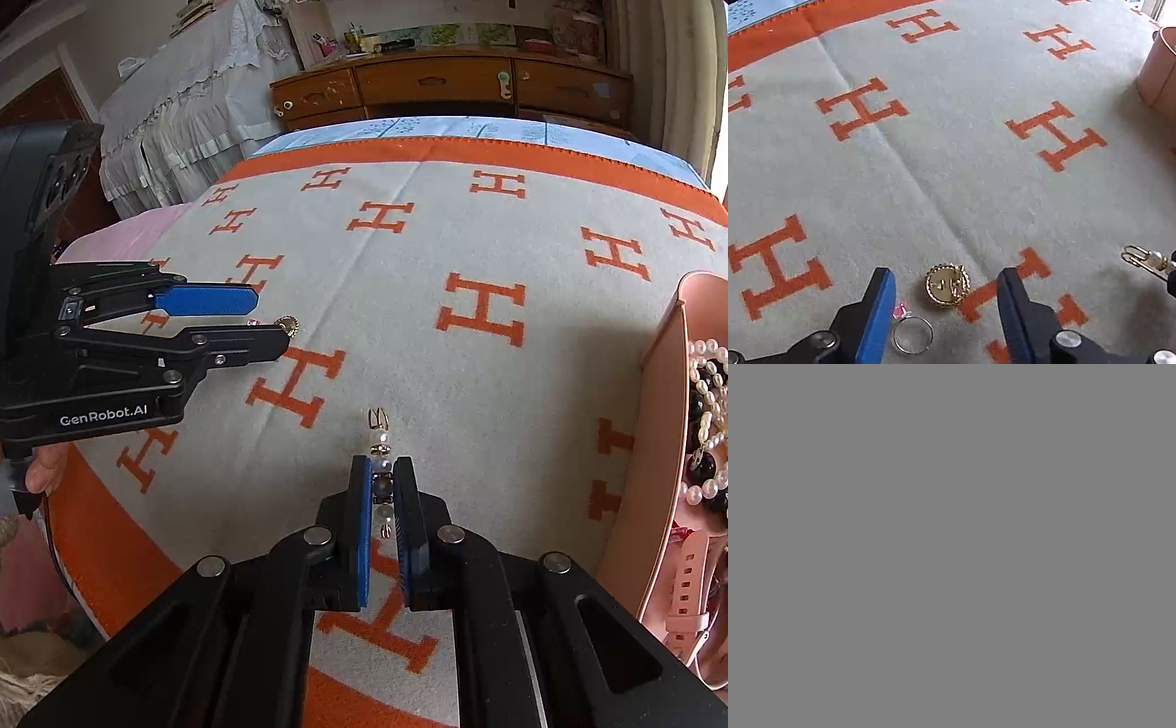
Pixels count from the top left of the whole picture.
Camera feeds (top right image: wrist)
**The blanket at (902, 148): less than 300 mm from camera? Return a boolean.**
true

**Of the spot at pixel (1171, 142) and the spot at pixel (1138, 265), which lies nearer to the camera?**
The spot at pixel (1138, 265) is nearer the lens.

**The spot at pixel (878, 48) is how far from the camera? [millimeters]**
237 mm from the camera.

